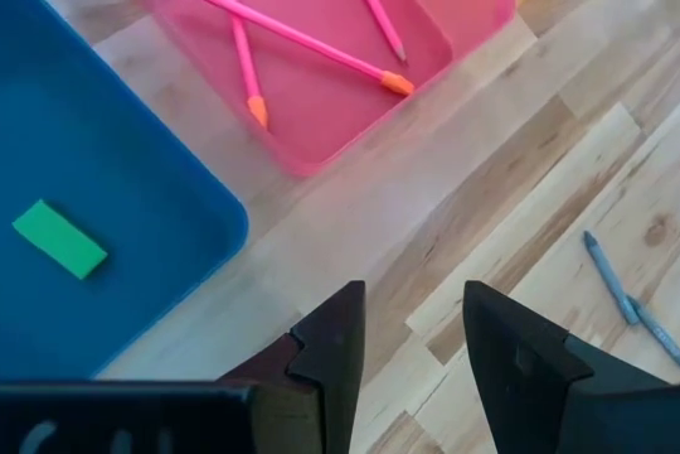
(1) The green eraser is on the left or the right of the end effector? Format: JSON
Solution: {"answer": "left"}
(2) Along the direction of approach, how far does the green eraser lie ahead of the tips in cm? Format: JSON
Solution: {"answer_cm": 11.8}
